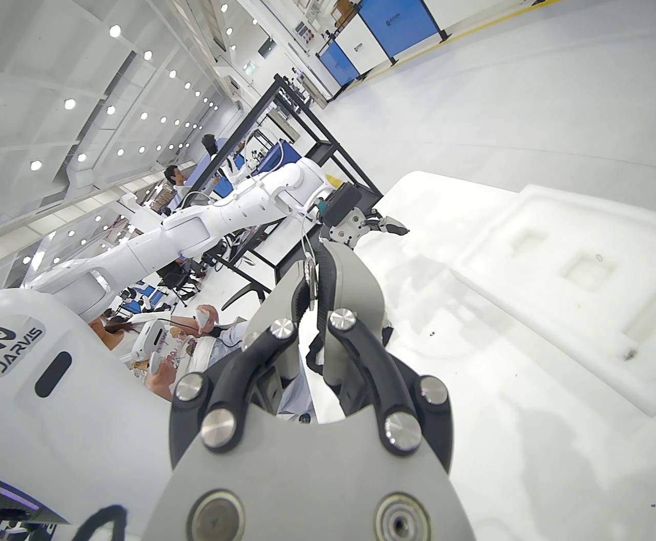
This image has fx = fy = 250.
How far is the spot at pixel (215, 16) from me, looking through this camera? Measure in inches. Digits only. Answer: 176.2
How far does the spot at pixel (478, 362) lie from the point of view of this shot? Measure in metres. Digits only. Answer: 0.348
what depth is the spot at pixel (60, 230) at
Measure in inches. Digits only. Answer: 165.7
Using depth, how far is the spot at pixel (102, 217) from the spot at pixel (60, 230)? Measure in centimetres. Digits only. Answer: 84.4
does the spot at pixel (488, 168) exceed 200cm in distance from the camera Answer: No.
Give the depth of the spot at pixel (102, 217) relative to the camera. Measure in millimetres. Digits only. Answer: 4967
